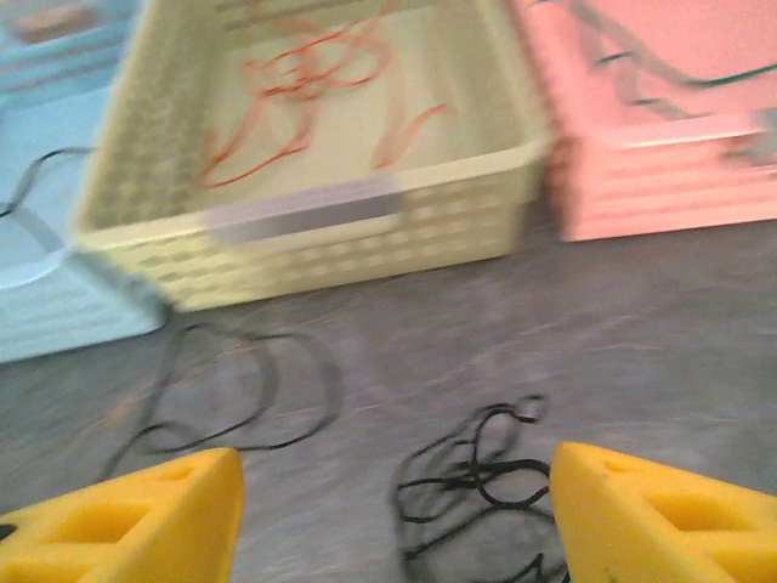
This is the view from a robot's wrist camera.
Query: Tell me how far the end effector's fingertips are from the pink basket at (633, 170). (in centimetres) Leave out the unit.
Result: 17.3
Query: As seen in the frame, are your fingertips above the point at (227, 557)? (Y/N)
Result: Y
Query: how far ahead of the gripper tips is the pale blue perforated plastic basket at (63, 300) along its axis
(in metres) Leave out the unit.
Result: 0.137
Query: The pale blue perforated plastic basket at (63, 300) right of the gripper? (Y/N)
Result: N
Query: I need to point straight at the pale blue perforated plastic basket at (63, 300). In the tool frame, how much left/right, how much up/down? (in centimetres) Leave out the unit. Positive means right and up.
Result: [-16.3, -3.4]
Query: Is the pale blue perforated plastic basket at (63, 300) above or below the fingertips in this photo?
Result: above
